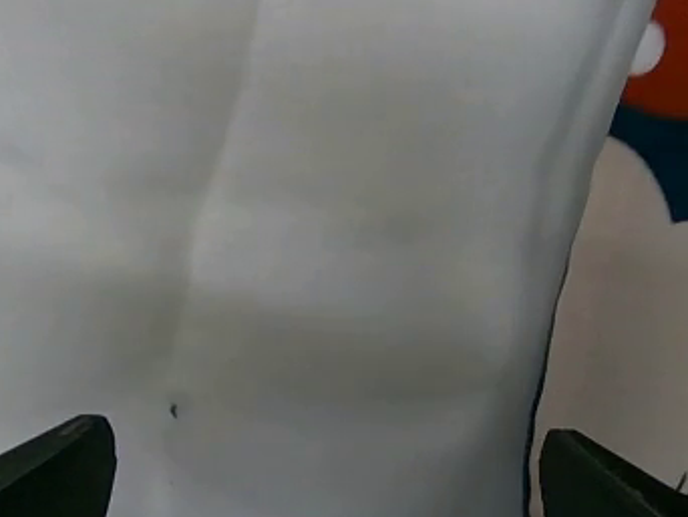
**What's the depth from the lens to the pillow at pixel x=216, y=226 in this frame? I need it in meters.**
0.185 m

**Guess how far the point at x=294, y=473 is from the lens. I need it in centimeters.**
18.2 cm

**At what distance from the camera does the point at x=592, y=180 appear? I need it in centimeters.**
17.9 cm

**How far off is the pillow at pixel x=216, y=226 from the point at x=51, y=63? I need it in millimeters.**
53 mm

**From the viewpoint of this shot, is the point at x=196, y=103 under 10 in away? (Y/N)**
Y

